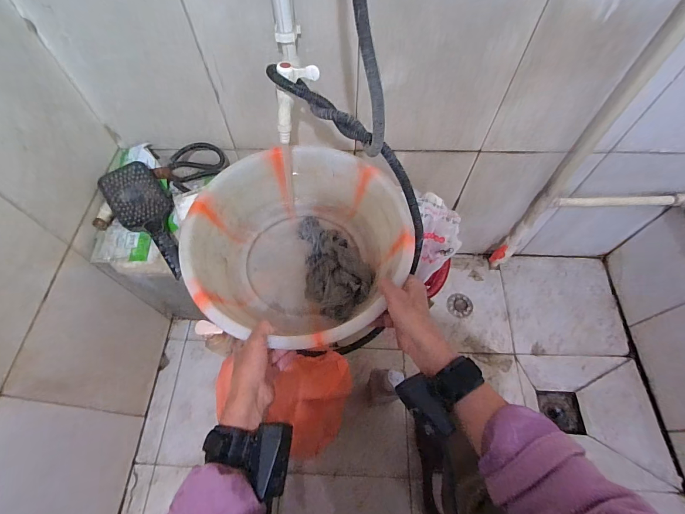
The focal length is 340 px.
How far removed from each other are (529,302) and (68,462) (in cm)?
108.0

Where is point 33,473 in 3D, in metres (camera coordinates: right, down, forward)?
(-0.496, 0.348, 0.523)

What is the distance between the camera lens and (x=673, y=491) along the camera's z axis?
0.72 metres

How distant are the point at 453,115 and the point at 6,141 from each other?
68.3 cm

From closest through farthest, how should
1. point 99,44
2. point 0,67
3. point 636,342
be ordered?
point 0,67 < point 99,44 < point 636,342

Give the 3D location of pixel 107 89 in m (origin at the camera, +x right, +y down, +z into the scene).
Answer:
(-0.409, -0.291, 0.591)

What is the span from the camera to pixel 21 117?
480mm

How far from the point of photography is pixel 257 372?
39.3 cm

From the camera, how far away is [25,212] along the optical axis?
492 millimetres

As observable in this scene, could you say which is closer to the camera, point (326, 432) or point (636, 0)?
point (636, 0)

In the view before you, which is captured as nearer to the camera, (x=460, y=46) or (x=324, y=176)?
(x=460, y=46)

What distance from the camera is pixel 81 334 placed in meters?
0.60

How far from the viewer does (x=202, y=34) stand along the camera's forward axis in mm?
511

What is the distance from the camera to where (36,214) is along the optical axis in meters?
0.51

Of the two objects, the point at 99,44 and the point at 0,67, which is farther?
the point at 99,44

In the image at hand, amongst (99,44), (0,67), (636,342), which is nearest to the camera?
(0,67)

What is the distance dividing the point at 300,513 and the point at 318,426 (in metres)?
0.28

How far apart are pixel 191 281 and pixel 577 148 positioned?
723 mm

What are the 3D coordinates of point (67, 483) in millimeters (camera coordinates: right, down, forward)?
(-491, 404, 583)

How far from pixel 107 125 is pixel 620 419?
4.117 feet

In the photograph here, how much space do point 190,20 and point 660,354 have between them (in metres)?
1.17

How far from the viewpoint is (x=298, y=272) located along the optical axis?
0.59m

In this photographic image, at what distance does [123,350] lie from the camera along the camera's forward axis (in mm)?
706
